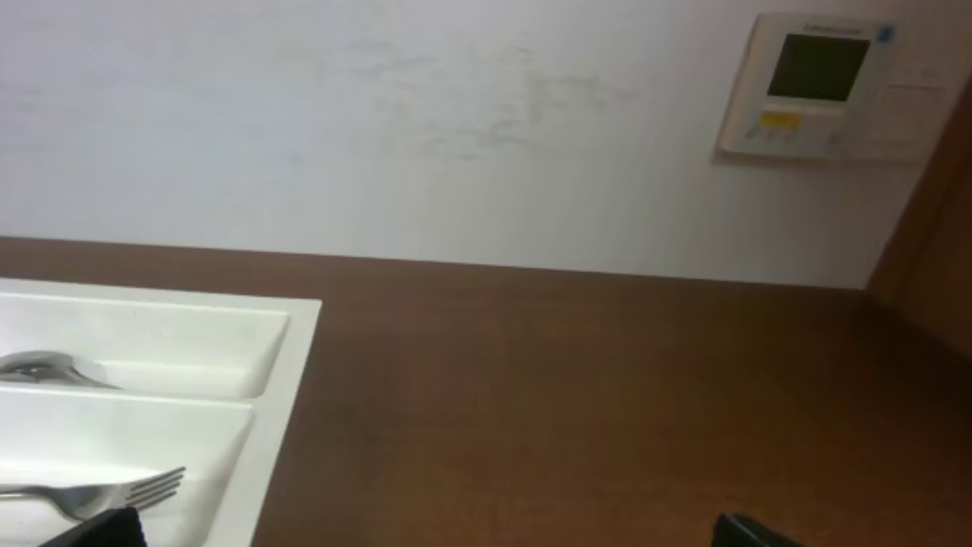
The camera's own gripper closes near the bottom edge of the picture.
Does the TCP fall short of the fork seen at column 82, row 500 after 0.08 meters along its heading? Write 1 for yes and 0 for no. 1
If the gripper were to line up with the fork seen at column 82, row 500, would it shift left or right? left
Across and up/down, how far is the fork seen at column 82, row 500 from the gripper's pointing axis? 0.178 meters to the left and 0.140 meters down
